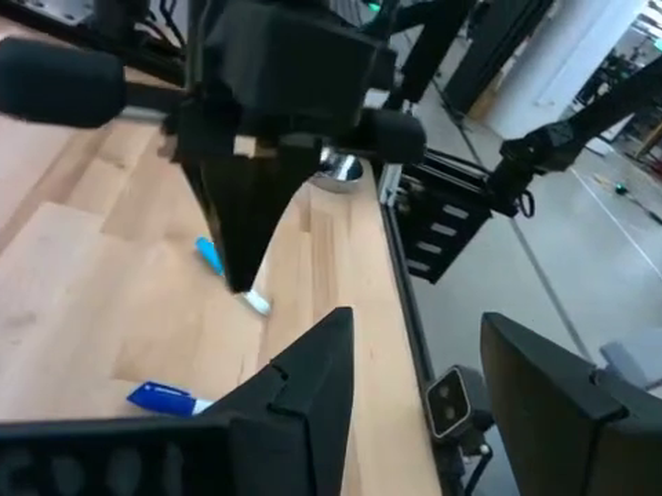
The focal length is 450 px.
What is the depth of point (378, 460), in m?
0.32
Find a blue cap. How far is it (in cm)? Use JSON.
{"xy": [160, 398], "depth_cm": 27.0}
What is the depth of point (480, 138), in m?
3.85
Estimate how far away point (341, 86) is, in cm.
16.0
